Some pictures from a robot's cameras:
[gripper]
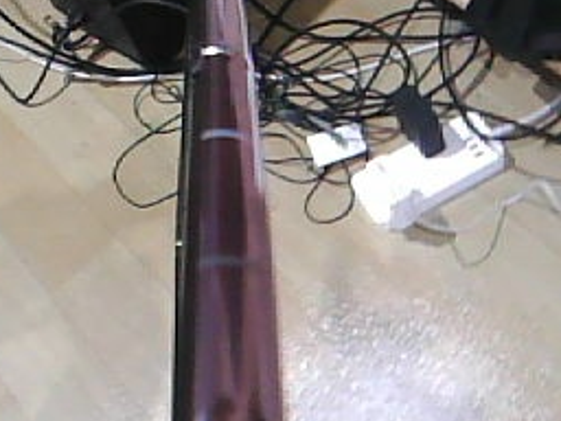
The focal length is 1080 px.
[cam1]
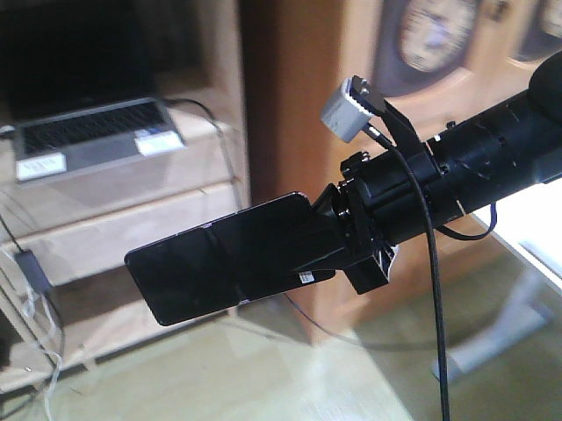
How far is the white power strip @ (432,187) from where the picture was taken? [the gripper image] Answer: 1.4 m.
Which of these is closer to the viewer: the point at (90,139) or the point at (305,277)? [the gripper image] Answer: The point at (305,277).
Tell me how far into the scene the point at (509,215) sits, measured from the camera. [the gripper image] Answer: 1.4 m.
